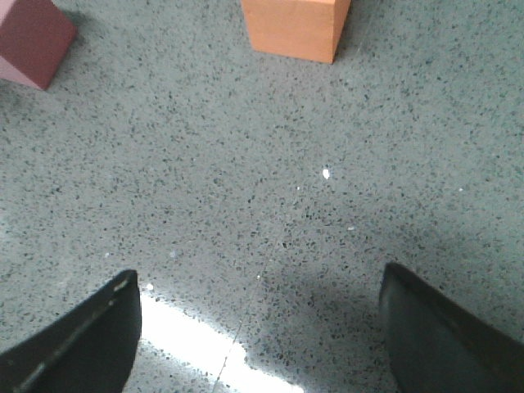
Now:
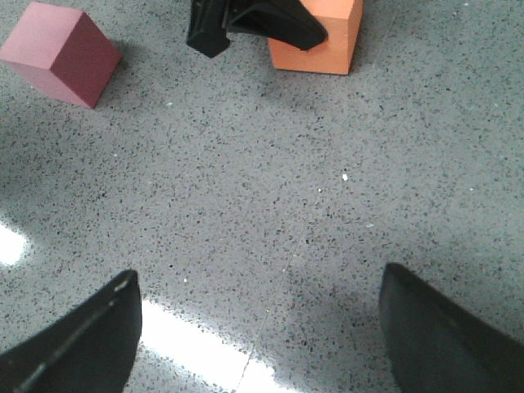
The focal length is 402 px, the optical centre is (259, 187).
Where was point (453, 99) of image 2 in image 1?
[443, 89]
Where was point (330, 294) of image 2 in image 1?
[308, 303]
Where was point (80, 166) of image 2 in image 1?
[31, 156]
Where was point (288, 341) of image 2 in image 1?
[262, 354]
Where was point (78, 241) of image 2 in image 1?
[29, 242]
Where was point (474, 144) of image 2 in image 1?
[465, 140]
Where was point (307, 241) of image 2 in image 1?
[284, 245]
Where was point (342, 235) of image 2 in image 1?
[322, 238]
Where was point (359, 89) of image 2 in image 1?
[342, 76]
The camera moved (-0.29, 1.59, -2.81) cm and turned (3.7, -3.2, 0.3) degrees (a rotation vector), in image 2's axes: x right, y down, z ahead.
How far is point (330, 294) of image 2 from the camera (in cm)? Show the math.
In image 1: (308, 303)
Lens distortion: small
With the camera's turn undone = (308, 303) rotated by (-3.7, 3.2, -0.3) degrees = (333, 333)
Disparity in y = 333 - 294 = 39 px
Pixels from centre = 333 - 187 = 146 px
Depth = (focal length × move down - pixels from centre × move ahead) / disparity = (402 × 1.59 - 146 × (-2.81)) / 39 = (639.18 - (-410.26)) / 39 = 1049.44 / 39 = 26.9 cm
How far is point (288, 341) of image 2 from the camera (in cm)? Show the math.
In image 1: (262, 354)
Lens distortion: small
With the camera's turn undone = (262, 354) rotated by (-3.7, 3.2, -0.3) degrees = (286, 386)
Disparity in y = 386 - 341 = 45 px
Pixels from centre = 386 - 187 = 199 px
Depth = (focal length × move down - pixels from centre × move ahead) / disparity = (402 × 1.59 - 199 × (-2.81)) / 45 = (639.18 - (-559.19)) / 45 = 1198.37 / 45 = 26.6 cm
